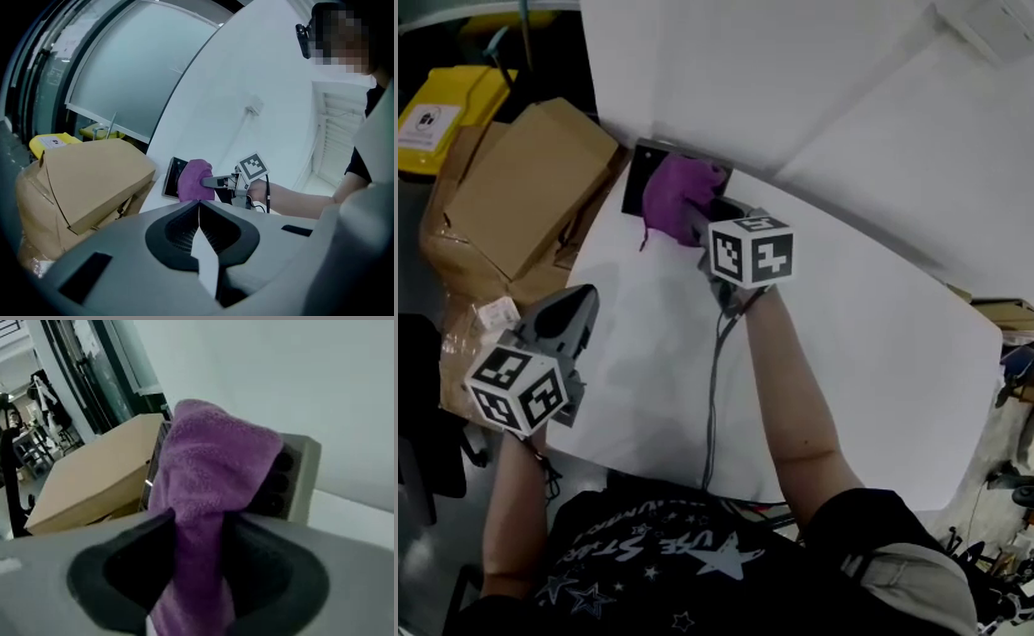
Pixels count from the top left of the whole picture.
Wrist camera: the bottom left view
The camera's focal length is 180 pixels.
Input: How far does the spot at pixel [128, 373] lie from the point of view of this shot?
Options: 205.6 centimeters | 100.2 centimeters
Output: 100.2 centimeters
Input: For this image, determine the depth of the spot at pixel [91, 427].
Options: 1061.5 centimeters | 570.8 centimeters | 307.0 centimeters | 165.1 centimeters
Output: 307.0 centimeters
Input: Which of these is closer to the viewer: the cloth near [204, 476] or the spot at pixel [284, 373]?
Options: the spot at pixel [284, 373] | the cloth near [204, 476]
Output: the cloth near [204, 476]
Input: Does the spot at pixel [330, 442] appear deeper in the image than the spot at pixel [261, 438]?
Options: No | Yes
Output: Yes
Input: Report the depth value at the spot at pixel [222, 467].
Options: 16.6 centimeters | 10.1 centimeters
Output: 10.1 centimeters
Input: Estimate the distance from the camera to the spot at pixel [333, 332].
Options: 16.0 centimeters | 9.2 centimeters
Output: 9.2 centimeters
